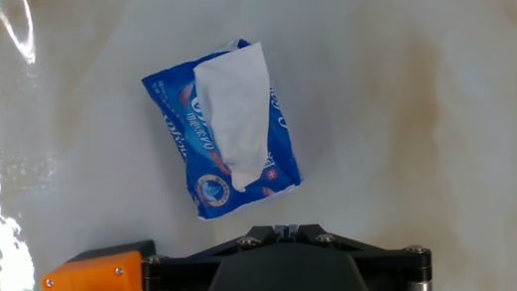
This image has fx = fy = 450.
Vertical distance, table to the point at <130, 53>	0.000 metres
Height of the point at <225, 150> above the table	0.062 metres
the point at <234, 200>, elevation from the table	0.044 metres
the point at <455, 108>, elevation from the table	0.000 metres
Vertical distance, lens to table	0.411 metres
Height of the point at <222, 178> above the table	0.051 metres
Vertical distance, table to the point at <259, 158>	0.076 metres
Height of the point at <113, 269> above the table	0.060 metres
